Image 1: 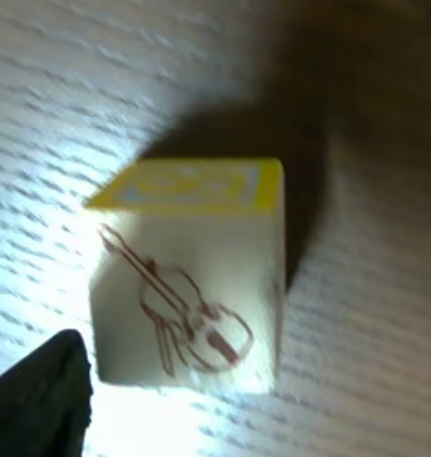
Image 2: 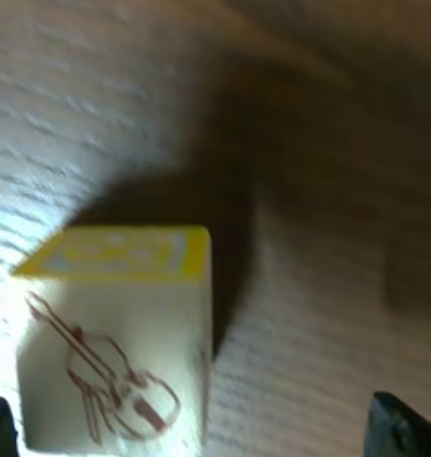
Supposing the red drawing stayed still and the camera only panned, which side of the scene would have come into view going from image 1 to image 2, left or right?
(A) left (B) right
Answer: (B) right
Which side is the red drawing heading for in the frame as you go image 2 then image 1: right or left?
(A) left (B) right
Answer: (B) right
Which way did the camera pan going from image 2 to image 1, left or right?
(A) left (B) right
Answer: (A) left
